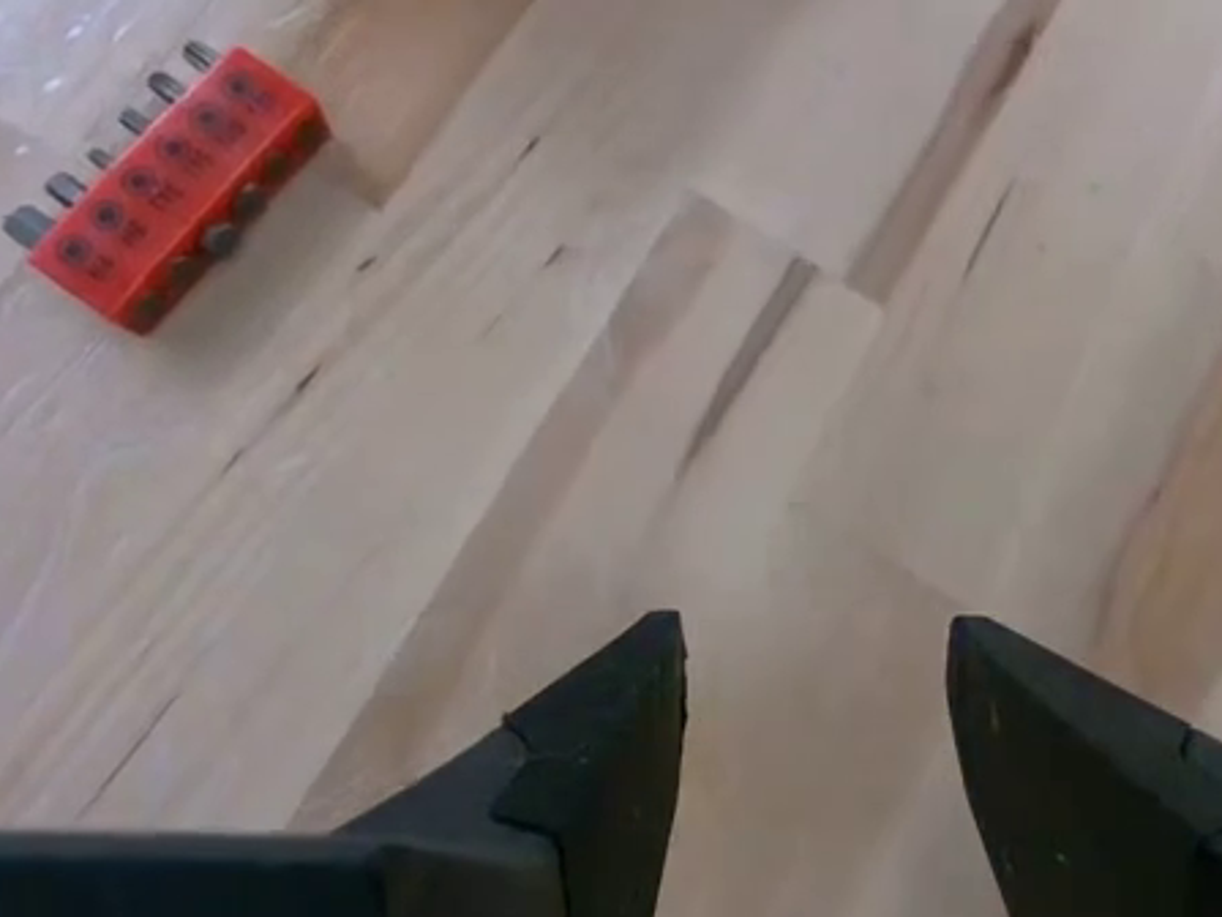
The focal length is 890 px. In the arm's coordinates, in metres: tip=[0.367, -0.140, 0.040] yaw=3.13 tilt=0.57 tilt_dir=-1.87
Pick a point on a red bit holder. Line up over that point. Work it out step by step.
Red bit holder: pixel (173, 200)
Where the gripper would land: (744, 660)
Offset right in the image ≈ -0.095 m
Offset up in the image ≈ 0.073 m
Image right, in the arm's axes = (cos(yaw), sin(yaw)) = (cos(3.13), sin(3.13)) = (-1.000, 0.012)
Image up, in the arm's axes = (-sin(yaw), cos(yaw)) = (-0.012, -1.000)
Move = offset right × image right + offset up × image up = -0.095 × (-1.000, 0.012) + 0.073 × (-0.012, -1.000) = (0.094, -0.074) m
New position = tip + move = (0.367, -0.140) + (0.094, -0.074) = (0.461, -0.214) m
Length of the move = √(0.094² + (-0.074)²) = 0.120 m
Lined up before the move (within 0.02 m)? 0.120 ≥ 0.02, so no
